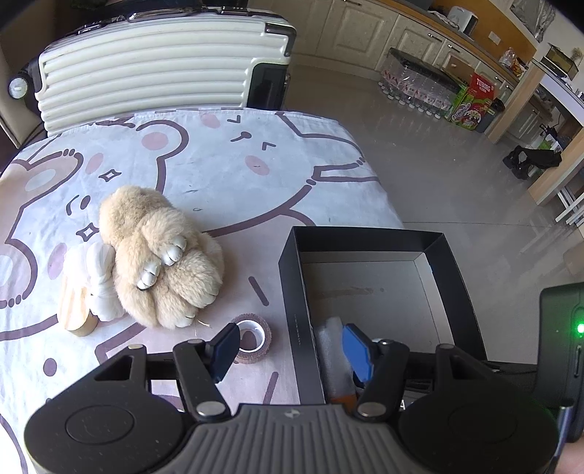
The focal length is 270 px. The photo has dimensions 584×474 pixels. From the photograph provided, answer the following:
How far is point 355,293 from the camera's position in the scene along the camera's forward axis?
307mm

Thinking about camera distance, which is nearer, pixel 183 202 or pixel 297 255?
pixel 297 255

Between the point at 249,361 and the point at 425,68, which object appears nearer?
the point at 249,361

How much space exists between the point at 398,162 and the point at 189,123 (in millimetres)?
667

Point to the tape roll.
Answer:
(252,340)

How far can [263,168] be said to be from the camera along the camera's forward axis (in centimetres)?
37.6

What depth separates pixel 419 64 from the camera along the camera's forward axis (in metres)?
0.939

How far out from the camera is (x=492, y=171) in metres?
1.064

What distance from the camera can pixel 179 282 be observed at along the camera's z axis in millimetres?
220

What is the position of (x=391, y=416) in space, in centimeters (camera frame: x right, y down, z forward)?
(2.5, 3.7, 5.7)

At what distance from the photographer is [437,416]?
53mm

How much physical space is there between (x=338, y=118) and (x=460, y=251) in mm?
605

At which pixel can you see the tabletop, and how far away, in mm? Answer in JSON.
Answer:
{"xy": [227, 171], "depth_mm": 359}

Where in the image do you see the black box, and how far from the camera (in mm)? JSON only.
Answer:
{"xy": [297, 327], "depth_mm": 241}

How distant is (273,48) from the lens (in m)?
0.348

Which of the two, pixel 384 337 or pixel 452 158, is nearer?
pixel 384 337

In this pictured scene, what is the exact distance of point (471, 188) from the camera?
0.877 metres

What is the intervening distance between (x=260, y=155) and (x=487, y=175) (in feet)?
3.925

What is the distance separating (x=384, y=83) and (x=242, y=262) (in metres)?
1.337

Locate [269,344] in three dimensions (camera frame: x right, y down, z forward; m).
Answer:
(-0.019, 0.069, 0.235)
